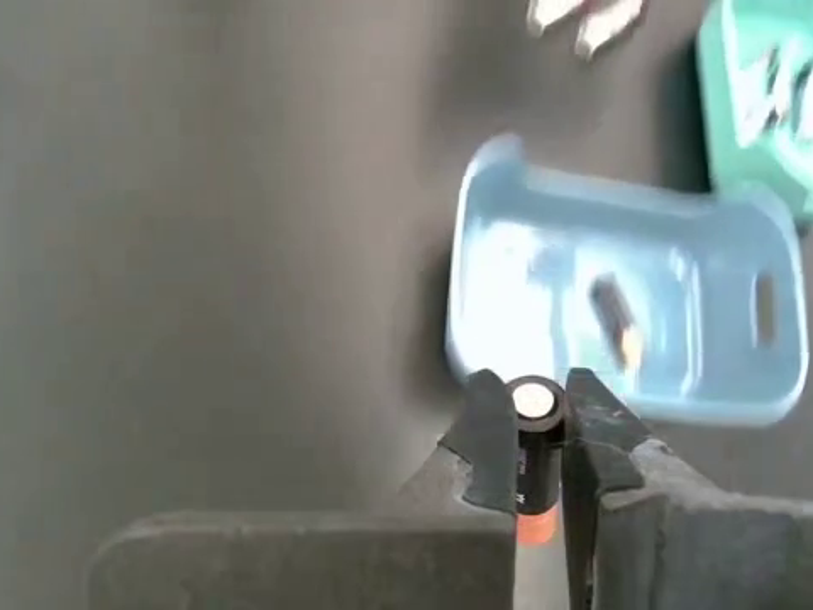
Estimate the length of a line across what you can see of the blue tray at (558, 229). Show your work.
Real size: about 15.7 cm
Edges: (455, 249), (806, 325)
Size in pixels = sqrt((806 - 455)^2 + (325 - 249)^2) = 359 px
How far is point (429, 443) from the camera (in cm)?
24.9
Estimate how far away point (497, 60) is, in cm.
31.2
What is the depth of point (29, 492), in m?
0.211
